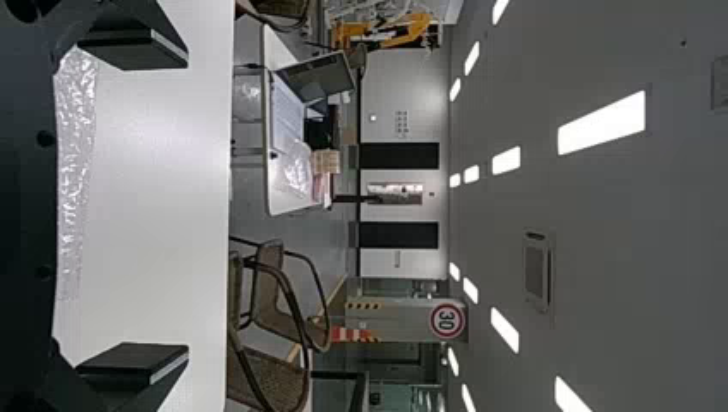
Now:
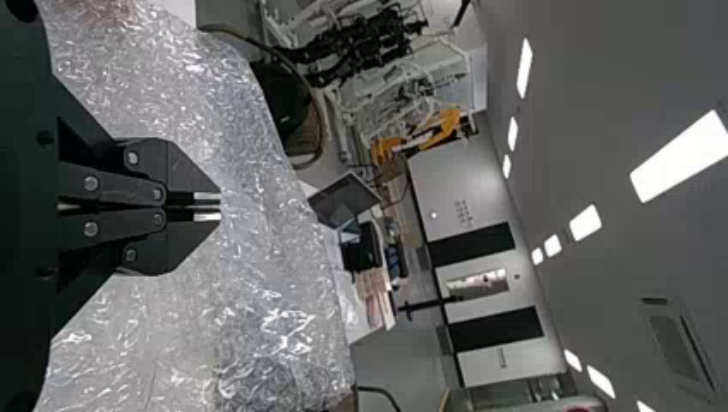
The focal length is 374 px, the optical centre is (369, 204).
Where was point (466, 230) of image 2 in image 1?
[399, 141]
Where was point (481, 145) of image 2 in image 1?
[438, 60]
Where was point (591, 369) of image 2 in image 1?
[466, 281]
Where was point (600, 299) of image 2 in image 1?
[494, 227]
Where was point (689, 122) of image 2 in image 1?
[619, 97]
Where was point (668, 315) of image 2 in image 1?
[541, 248]
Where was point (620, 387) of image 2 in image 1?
[484, 296]
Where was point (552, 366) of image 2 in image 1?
[435, 273]
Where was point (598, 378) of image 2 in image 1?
[469, 288]
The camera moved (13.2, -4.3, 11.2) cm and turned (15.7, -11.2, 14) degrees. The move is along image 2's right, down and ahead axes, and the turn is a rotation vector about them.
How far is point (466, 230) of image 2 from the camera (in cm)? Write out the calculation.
Match in image 1: (399, 141)
Lens distortion: small
Without the rotation = (399, 141) rotated by (-15.7, 11.2, -14) degrees = (470, 229)
Disparity in x = 470 − 466 = 4 px, too small to triangulate
Depth by eye ≈ 1006.0 cm
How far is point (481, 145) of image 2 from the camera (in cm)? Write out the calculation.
Match in image 1: (438, 60)
Lens distortion: small
Without the rotation = (438, 60) rotated by (-15.7, 11.2, -14) degrees = (485, 144)
Disparity in x = 485 − 481 = 4 px, too small to triangulate
Depth by eye ≈ 1007.9 cm
